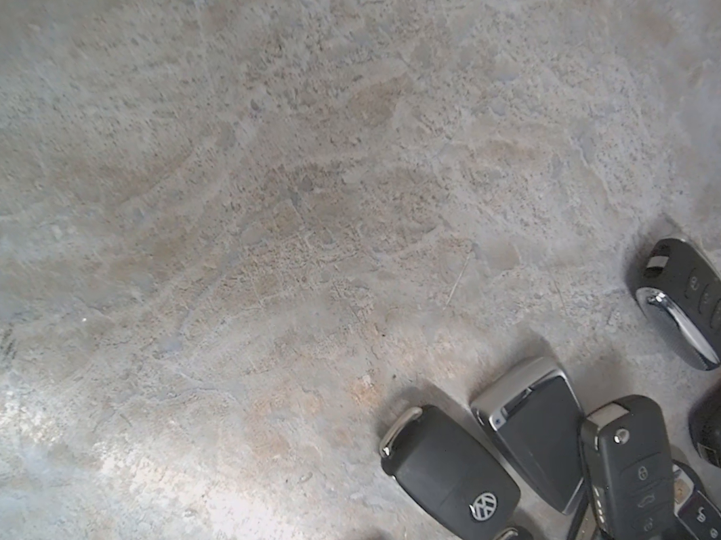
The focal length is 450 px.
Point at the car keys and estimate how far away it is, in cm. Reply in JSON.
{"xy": [449, 474], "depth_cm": 17.6}
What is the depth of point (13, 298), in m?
0.13
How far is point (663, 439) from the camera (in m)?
0.19
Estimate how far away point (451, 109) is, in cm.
16.2
